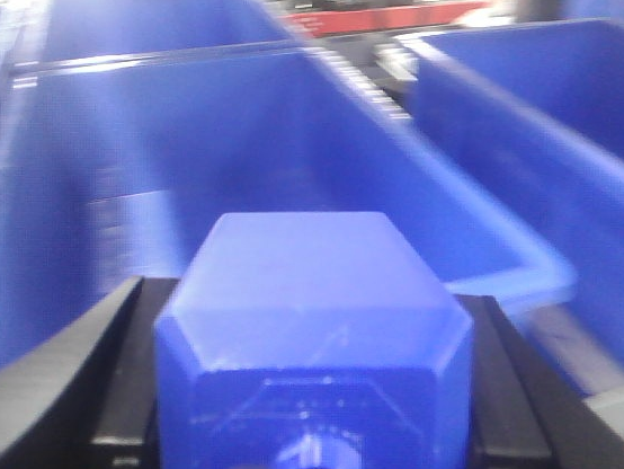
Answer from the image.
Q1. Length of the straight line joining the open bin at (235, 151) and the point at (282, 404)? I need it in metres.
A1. Around 0.682 metres, point to point.

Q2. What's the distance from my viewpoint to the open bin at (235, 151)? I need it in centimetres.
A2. The camera is 73.1 centimetres from the open bin at (235, 151).

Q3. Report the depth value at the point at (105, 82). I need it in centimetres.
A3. Its depth is about 63.3 centimetres.

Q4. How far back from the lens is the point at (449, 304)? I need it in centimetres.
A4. It's roughly 7.9 centimetres from the lens.

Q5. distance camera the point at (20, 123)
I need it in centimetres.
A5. The point at (20, 123) sits about 52.6 centimetres away.

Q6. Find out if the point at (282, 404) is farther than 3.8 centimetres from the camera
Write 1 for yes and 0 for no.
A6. 1

